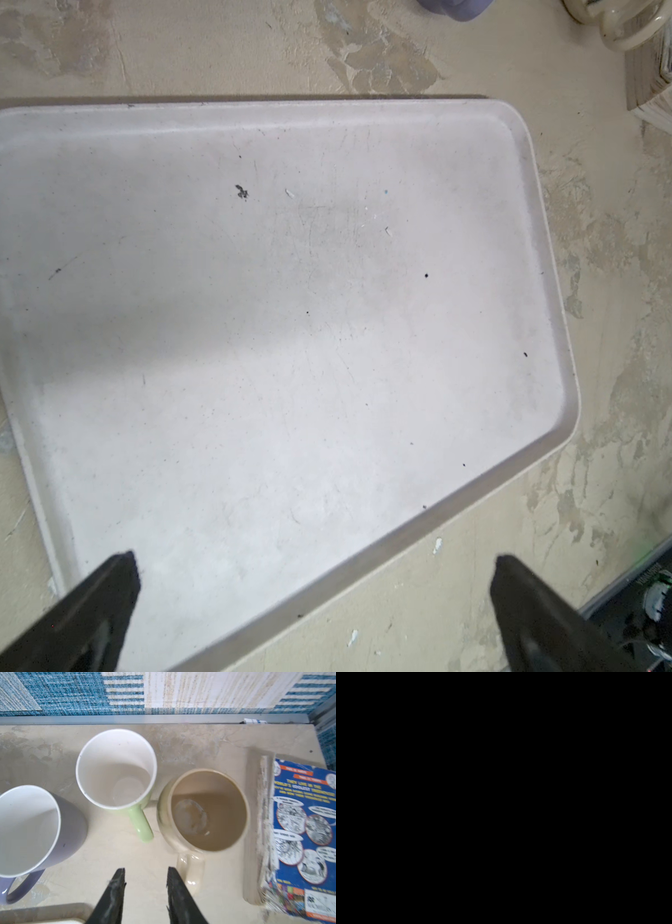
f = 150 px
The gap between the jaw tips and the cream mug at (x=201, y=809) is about 6.6 inches.
